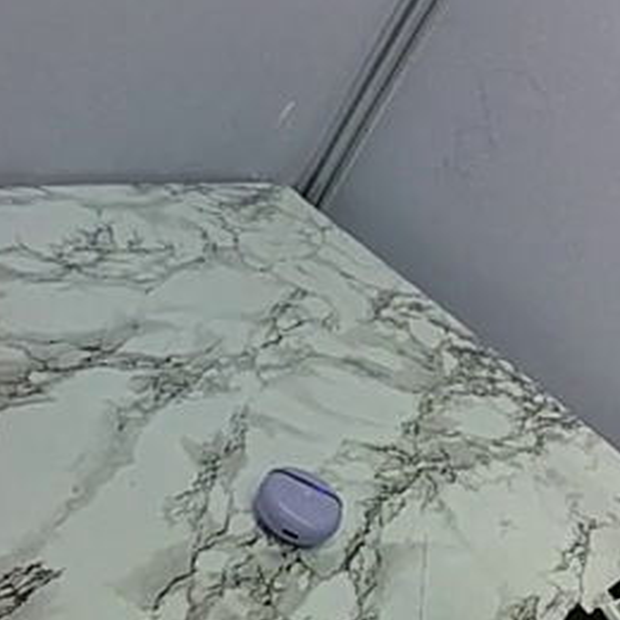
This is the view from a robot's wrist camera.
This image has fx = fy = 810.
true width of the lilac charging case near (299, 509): 1.9 in
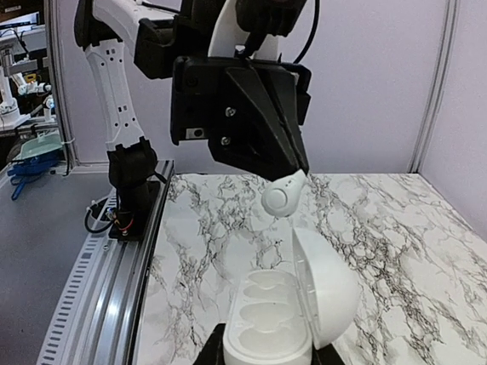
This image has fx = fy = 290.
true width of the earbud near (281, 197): 0.6 in
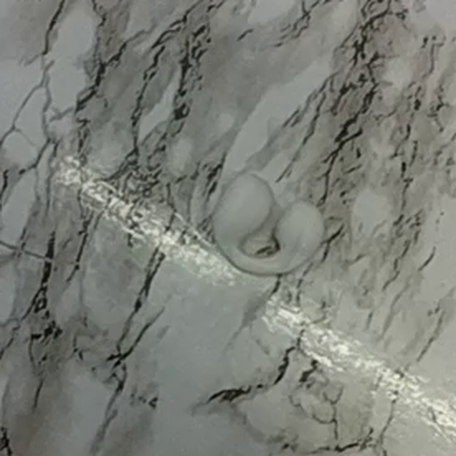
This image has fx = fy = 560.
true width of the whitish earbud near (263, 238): 1.0 in
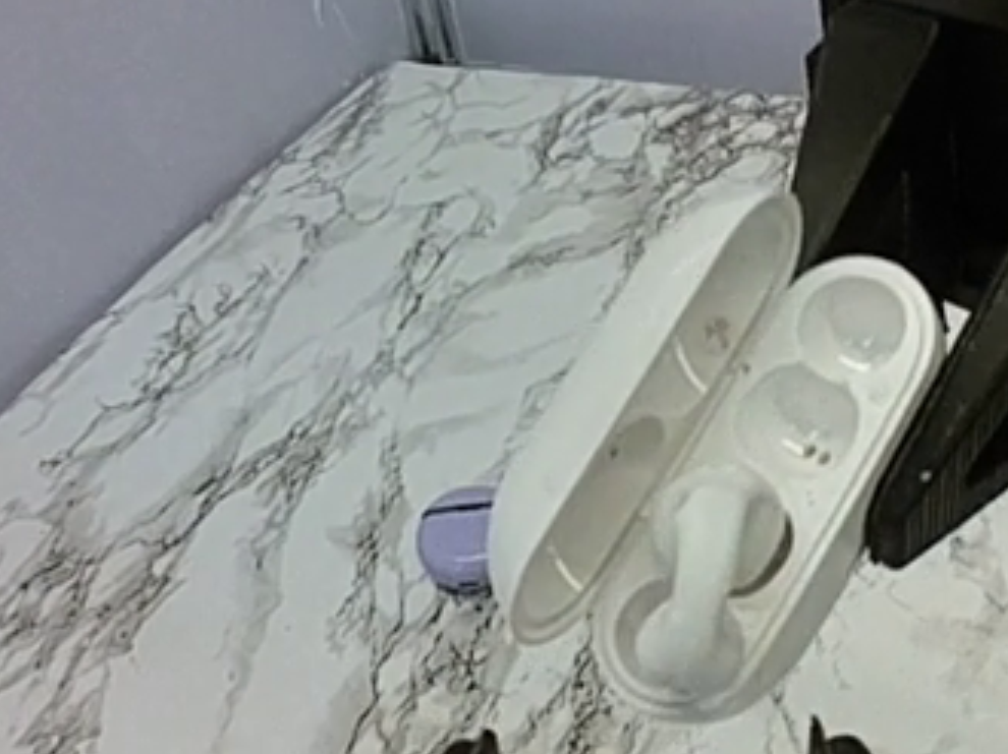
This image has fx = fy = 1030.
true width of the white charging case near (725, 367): 1.7 in
